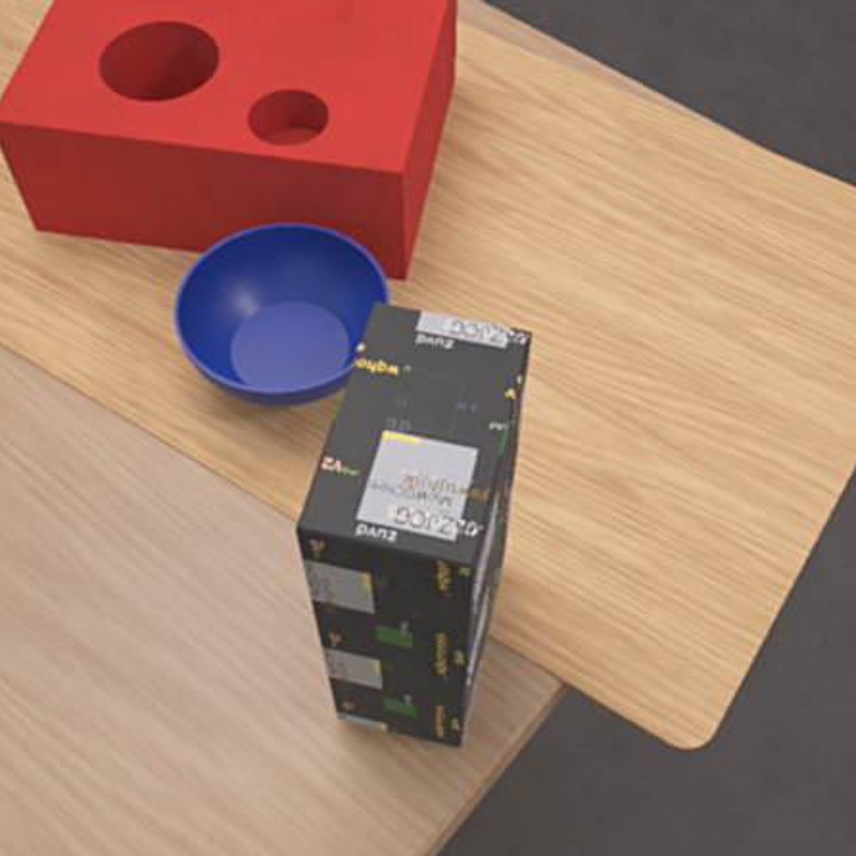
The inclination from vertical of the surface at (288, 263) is 34°.
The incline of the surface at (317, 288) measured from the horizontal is 43°.
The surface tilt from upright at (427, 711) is 0°.
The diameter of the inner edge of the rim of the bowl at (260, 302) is 8.3 cm.
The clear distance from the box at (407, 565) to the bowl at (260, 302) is 5.4 cm.
